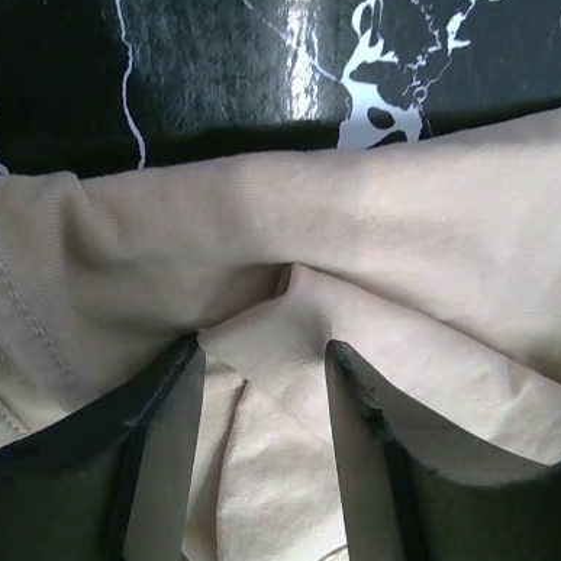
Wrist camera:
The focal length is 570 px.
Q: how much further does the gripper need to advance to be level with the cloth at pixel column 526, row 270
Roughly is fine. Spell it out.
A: Five centimetres
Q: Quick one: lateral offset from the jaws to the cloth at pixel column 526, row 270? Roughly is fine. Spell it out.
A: Nine centimetres right
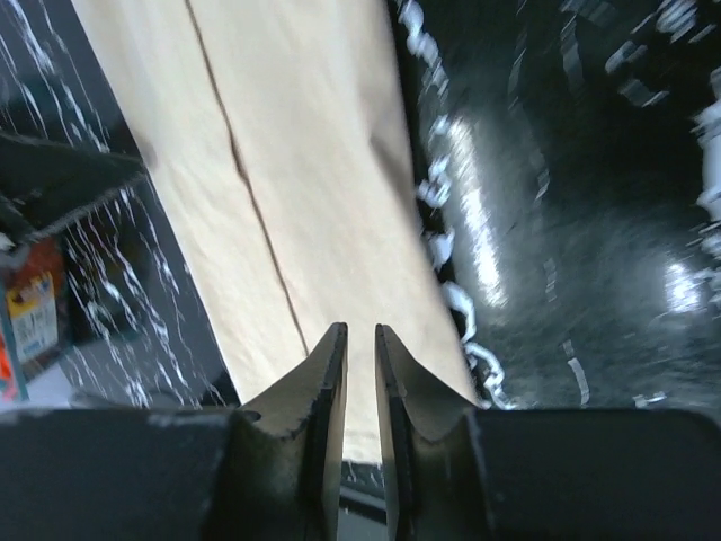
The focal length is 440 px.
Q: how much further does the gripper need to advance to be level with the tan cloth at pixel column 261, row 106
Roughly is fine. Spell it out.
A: Fourteen centimetres
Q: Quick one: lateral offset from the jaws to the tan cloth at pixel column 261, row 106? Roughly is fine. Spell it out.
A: Five centimetres left
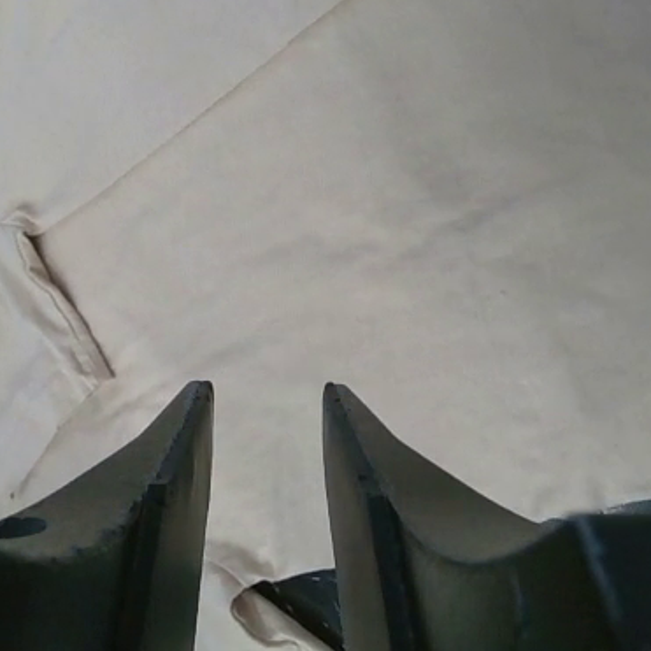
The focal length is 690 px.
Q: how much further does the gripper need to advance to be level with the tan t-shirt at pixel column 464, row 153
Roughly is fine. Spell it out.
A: Eleven centimetres
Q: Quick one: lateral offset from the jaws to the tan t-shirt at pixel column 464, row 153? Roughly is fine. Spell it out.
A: Seven centimetres right
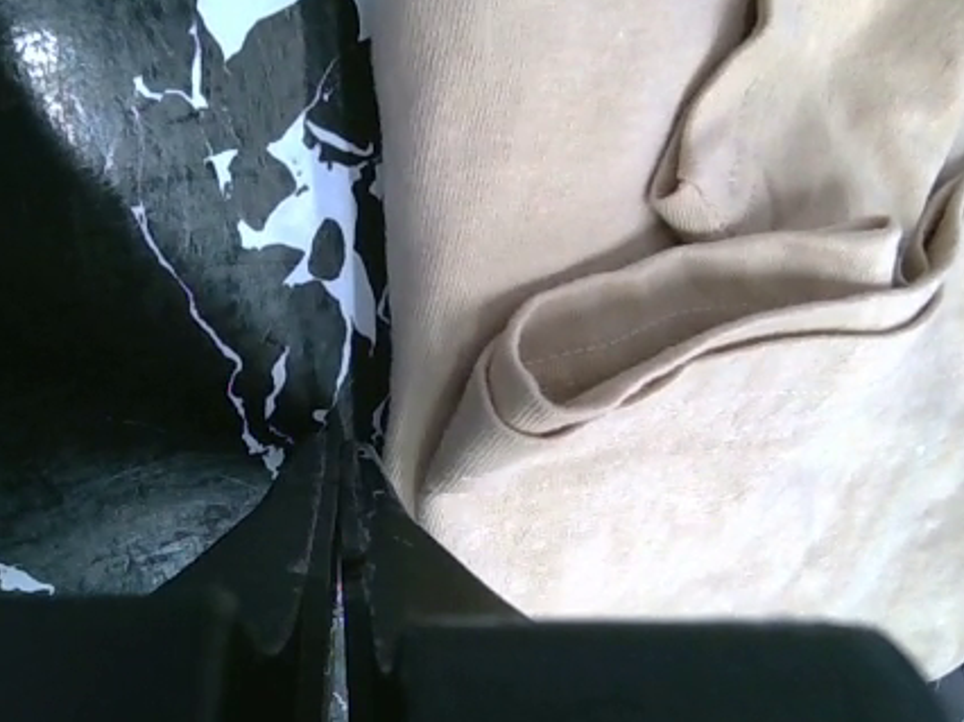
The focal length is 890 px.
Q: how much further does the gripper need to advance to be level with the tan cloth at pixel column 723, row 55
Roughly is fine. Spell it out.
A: Five centimetres
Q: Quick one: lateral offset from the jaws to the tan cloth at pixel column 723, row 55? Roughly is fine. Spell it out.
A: Six centimetres right
